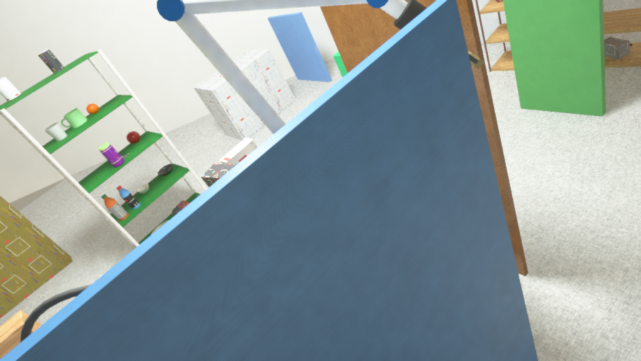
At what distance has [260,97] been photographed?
92.7cm

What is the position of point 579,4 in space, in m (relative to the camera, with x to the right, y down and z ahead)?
(1.060, -0.720, 1.664)

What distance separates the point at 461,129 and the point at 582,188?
4.328 ft

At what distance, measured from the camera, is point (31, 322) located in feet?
2.093

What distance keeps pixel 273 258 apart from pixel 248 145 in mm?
737

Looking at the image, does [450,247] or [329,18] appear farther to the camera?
[329,18]

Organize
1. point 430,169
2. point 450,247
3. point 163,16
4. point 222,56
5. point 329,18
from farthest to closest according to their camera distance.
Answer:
point 329,18, point 222,56, point 163,16, point 450,247, point 430,169

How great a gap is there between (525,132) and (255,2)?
169.6cm

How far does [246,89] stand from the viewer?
906 mm

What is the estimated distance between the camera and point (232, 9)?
82.7cm

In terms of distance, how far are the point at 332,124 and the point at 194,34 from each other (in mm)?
495

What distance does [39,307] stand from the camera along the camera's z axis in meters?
0.627

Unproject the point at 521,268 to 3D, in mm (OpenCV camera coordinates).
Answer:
(720, 313, 1451)

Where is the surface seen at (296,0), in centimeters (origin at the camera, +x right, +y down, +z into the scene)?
(-5.0, -37.2, 83.9)

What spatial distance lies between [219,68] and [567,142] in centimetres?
169.2

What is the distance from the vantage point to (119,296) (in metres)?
0.378

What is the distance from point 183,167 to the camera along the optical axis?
2.759m

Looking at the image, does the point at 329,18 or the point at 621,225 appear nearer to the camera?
the point at 329,18

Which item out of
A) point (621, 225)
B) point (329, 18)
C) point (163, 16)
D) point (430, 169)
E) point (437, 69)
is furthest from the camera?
point (621, 225)

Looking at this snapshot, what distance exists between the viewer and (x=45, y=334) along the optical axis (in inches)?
13.73

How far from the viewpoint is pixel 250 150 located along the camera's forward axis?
1.179 m

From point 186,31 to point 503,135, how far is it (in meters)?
1.770
